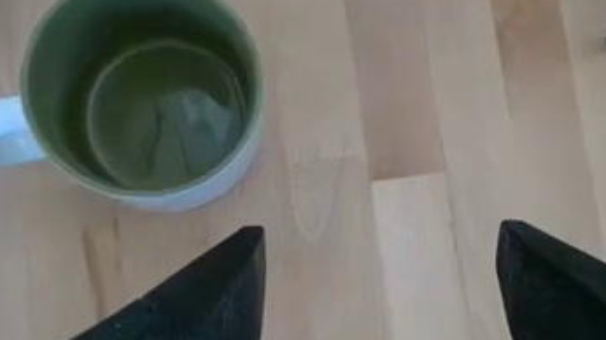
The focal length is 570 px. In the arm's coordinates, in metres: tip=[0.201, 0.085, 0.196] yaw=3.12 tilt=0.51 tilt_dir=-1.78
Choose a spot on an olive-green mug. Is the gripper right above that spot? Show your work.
Olive-green mug: pixel (142, 93)
Going straight down, the gripper lands at: (308, 240)
Offset right in the picture ≈ -0.092 m
Offset up in the picture ≈ 0.079 m
Picture right, in the arm's axes = (cos(yaw), sin(yaw)) = (cos(3.12), sin(3.12)) = (-1.000, 0.022)
Picture up, in the arm's axes = (-sin(yaw), cos(yaw)) = (-0.022, -1.000)
Move = offset right * picture right + offset up * picture up = -0.092 * (-1.000, 0.022) + 0.079 * (-0.022, -1.000) = (0.090, -0.081) m
Target = tip + move = (0.201, 0.085) + (0.090, -0.081) = (0.291, 0.004) m
Distance to move = sqrt(0.090^2 + (-0.081)^2) = 0.121 m
Lined up (within 0.02 m)? 0.121 >= 0.02, so no
